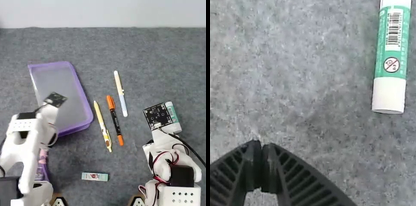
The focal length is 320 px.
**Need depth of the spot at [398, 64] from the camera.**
~20.9 cm

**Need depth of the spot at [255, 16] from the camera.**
~20.2 cm

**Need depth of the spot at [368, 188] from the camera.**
~21.3 cm

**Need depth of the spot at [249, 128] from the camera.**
~19.5 cm

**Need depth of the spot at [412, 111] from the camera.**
~22.8 cm

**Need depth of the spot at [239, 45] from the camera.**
~19.7 cm

